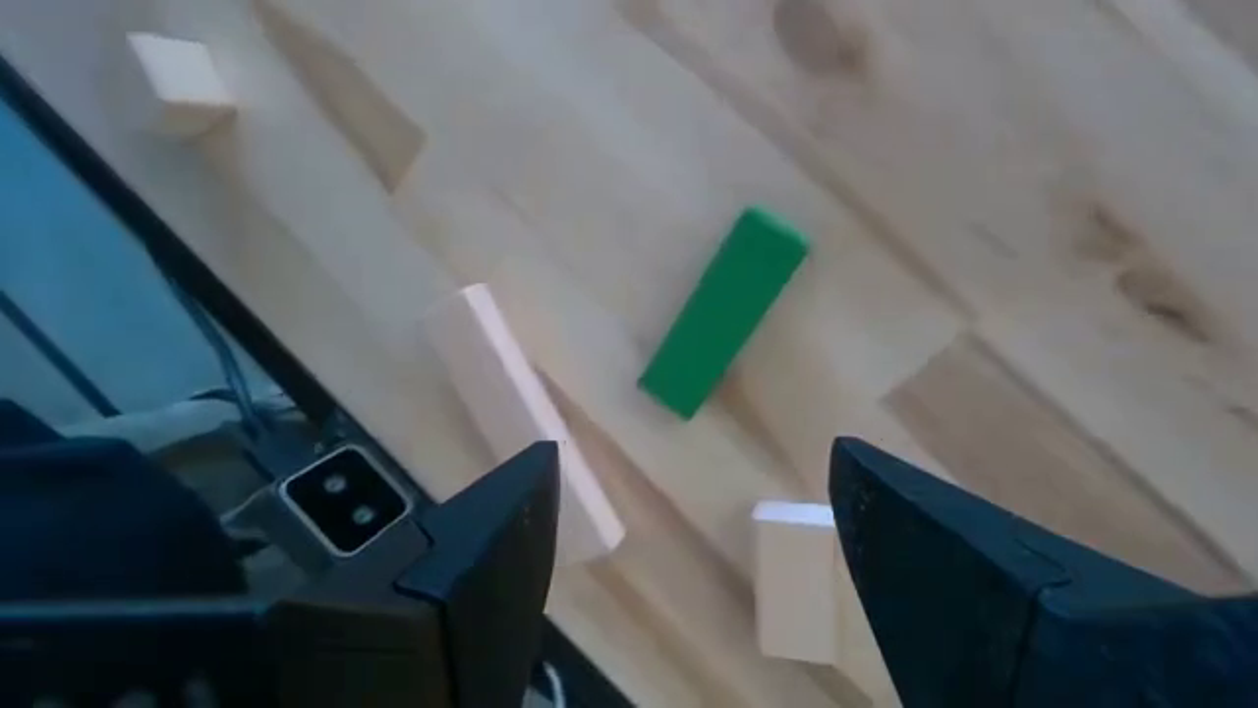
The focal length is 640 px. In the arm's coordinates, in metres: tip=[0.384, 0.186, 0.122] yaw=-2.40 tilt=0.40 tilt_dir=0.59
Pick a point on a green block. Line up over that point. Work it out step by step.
Green block: at (722, 313)
Spot straight below the gripper: (811, 312)
Error right in the image ≈ -0.027 m
Error up in the image ≈ 0.000 m
Image right, in the arm's axes = (cos(yaw), sin(yaw)) = (cos(-2.40), sin(-2.40)) = (-0.737, -0.675)
Image up, in the arm's axes = (-sin(yaw), cos(yaw)) = (0.675, -0.737)
Move = error right * image right + error up * image up = -0.027 * (-0.737, -0.675) + 0.000 * (0.675, -0.737) = (0.020, 0.018) m
New position = tip + move = (0.384, 0.186) + (0.020, 0.018) = (0.404, 0.204) m
Length of the move = sqrt(0.020^2 + 0.018^2) = 0.027 m
Lined up to begin with (within 0.02 m)? 0.027 >= 0.02, so no
